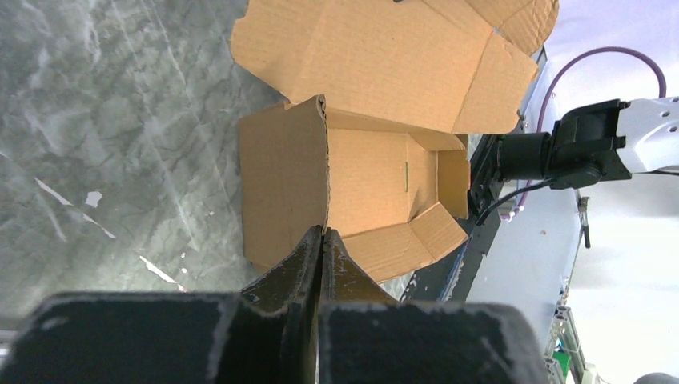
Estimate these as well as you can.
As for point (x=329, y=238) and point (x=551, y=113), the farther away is point (x=551, y=113).
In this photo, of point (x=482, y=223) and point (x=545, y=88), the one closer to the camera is point (x=482, y=223).
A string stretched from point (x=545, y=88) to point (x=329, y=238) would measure 66.9 centimetres.
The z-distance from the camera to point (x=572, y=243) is 82.1 centimetres.
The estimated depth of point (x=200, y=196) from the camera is 20.4 centimetres.
